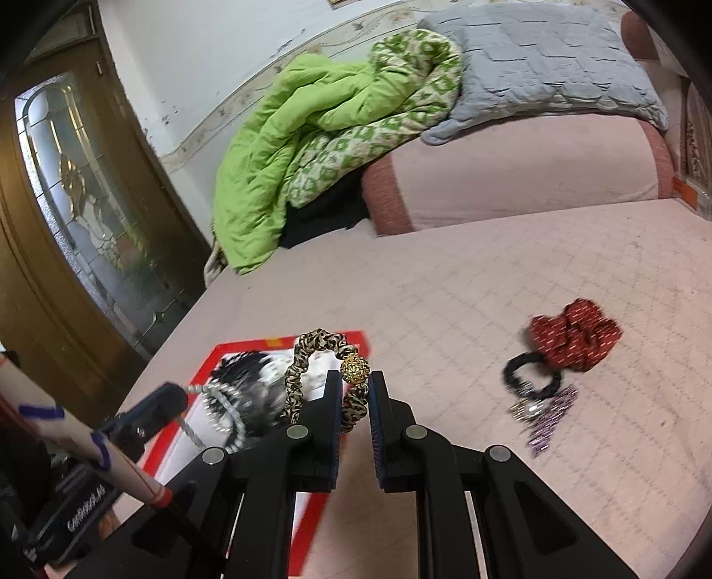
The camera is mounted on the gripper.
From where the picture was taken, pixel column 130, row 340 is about 79.5 cm away.
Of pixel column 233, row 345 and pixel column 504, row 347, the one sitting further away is pixel column 233, row 345.
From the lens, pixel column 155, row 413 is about 12.0 cm away.
